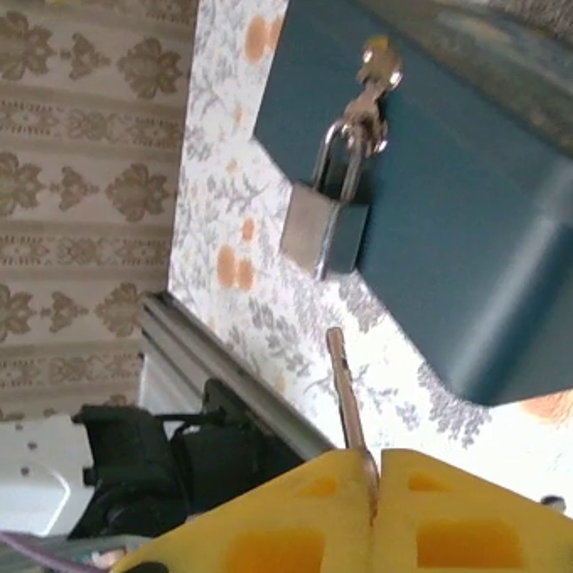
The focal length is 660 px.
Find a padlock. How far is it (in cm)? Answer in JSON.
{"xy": [326, 224], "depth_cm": 20.8}
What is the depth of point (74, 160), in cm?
71.1
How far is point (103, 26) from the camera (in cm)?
69.6
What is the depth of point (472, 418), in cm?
34.6
